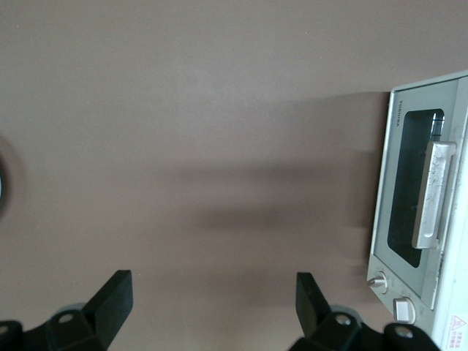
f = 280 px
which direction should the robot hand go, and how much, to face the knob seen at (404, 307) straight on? Translate 24.9 centimetres right and 16.8 centimetres down.
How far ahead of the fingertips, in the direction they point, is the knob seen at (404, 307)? 23.0 centimetres forward.
